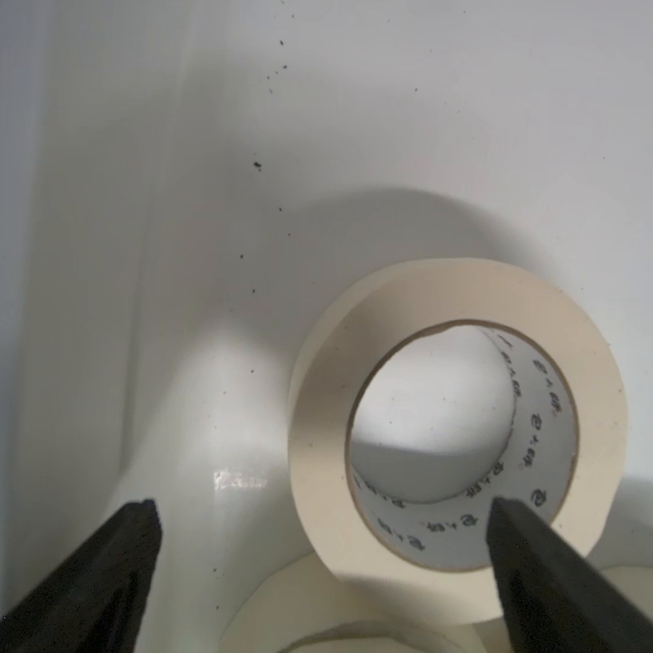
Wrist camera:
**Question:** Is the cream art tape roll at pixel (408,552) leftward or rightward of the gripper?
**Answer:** right

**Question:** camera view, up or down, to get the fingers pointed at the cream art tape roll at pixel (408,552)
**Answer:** down

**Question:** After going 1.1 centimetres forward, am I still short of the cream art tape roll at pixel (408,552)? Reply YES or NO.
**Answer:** YES

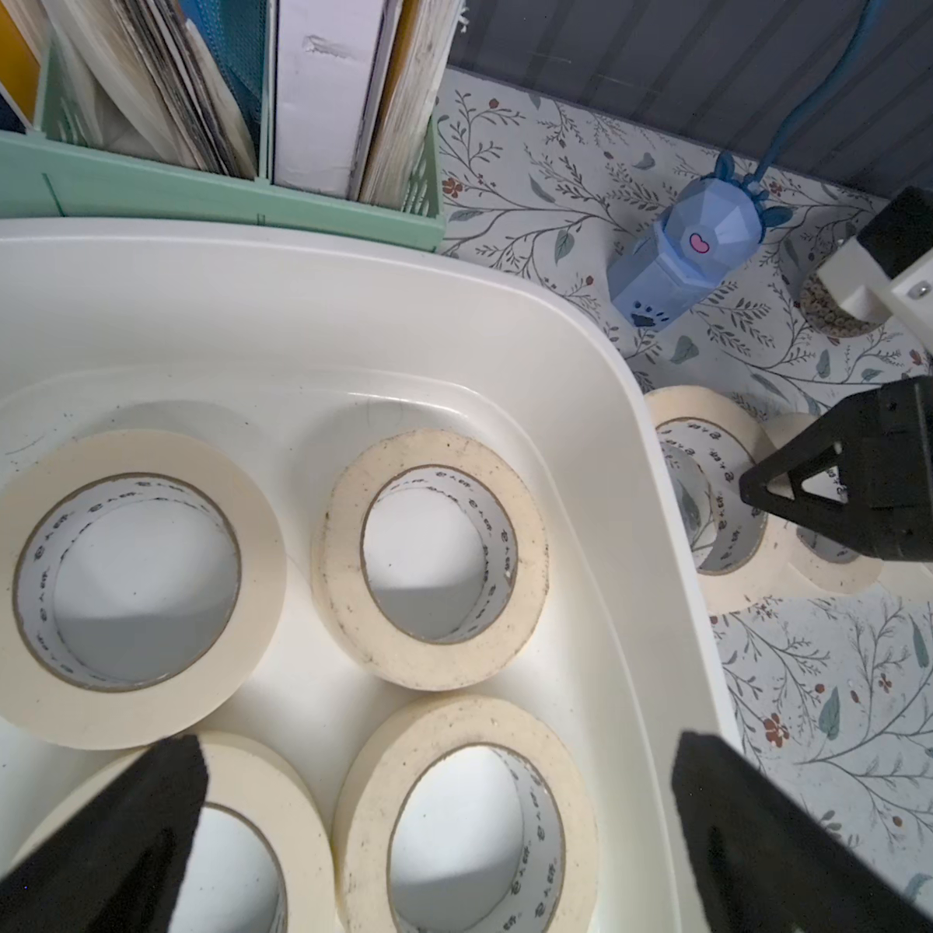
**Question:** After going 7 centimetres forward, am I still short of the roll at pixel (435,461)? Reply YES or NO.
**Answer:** YES

